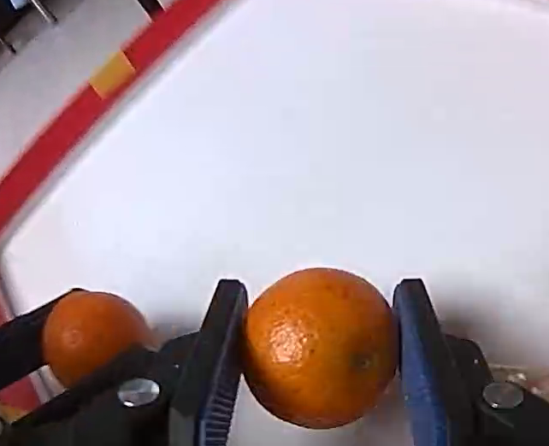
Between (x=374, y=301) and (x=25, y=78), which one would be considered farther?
(x=25, y=78)

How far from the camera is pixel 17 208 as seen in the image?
247mm

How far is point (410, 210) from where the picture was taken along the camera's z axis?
0.163m

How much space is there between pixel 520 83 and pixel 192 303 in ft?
0.459

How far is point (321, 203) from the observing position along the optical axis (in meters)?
0.180

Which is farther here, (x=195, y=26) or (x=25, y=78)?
(x=25, y=78)

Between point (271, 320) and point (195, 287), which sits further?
point (195, 287)

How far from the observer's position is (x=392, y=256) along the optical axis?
0.517 feet

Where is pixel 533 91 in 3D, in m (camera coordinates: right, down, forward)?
(0.090, -0.044, 0.163)

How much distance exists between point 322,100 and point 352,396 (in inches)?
5.25

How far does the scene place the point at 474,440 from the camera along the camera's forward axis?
72mm

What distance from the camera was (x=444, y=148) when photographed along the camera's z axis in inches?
6.66

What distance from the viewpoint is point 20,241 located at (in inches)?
10.03

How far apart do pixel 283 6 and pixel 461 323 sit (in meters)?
0.190

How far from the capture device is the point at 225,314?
0.361 ft

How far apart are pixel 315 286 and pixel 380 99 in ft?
0.350

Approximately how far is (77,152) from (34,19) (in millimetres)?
3851

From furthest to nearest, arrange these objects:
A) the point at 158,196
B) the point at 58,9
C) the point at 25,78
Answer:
the point at 58,9, the point at 25,78, the point at 158,196

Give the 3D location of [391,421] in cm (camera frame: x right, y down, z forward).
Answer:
(3.0, 5.4, 13.3)

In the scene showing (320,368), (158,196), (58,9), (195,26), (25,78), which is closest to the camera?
(320,368)

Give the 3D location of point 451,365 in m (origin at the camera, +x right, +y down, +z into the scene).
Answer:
(0.031, 0.026, 0.088)

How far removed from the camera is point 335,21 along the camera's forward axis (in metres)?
0.231
